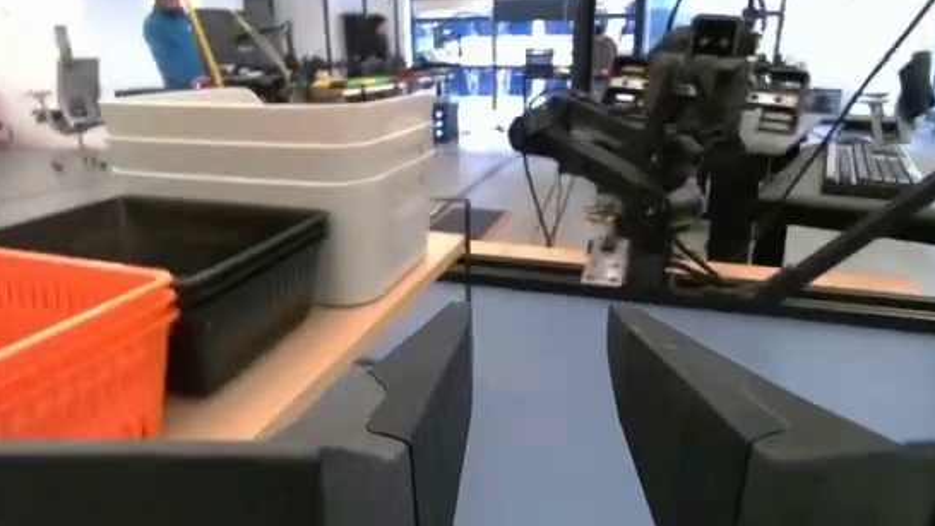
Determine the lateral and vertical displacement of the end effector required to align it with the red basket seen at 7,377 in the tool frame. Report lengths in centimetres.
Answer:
Left 15.2 cm; down 3.8 cm
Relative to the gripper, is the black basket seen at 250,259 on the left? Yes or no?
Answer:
Yes
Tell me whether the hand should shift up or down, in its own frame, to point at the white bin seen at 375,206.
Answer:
Down
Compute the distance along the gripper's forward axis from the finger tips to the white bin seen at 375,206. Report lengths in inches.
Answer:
~9.3 in
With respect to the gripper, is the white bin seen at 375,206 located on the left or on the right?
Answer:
Left
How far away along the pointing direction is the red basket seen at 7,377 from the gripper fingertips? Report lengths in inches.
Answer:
~1.6 in
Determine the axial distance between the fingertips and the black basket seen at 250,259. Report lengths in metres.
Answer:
~0.145 m
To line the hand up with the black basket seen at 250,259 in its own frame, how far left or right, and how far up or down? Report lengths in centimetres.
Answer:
Left 12.3 cm; down 4.3 cm
